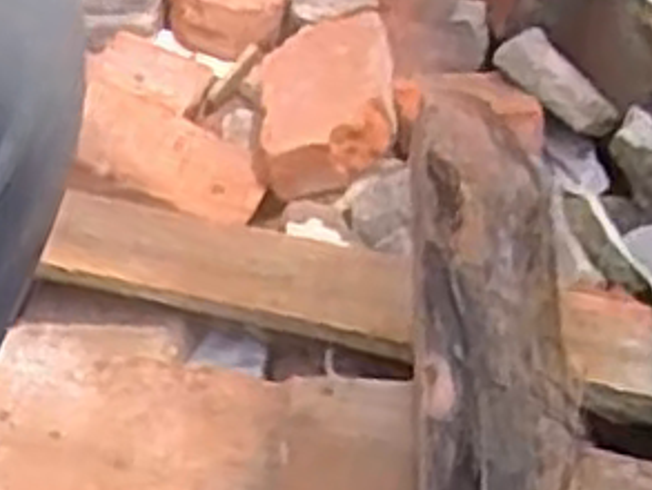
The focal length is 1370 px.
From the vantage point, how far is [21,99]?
0.857 ft

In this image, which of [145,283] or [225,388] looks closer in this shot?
[225,388]

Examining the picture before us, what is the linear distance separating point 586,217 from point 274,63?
233 millimetres

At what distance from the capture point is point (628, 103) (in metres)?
0.891

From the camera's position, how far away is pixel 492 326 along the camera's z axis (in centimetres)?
57.6

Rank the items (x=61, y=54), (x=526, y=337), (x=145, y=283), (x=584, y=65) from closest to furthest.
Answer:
(x=61, y=54), (x=526, y=337), (x=145, y=283), (x=584, y=65)

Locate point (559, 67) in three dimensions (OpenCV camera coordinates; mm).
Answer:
(155, -117, 904)

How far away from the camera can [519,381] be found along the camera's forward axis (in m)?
0.549

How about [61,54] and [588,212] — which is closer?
[61,54]

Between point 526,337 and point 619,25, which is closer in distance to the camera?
point 526,337

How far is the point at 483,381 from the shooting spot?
55.0 cm

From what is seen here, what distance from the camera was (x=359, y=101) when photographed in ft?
2.762

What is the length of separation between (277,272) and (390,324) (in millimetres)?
71

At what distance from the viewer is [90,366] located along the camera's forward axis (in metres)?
0.687

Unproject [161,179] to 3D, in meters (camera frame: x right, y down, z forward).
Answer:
(-0.102, -0.040, 0.839)

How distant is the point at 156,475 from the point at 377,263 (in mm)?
174

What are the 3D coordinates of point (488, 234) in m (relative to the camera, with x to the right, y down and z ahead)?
(0.071, -0.004, 0.601)

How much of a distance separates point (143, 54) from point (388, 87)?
0.182m

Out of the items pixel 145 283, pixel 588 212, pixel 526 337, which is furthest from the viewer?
pixel 588 212

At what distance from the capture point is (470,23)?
0.985 meters

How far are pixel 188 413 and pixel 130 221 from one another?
0.499 feet

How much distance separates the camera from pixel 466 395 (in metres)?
0.547

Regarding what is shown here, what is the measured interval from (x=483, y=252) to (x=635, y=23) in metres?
0.344
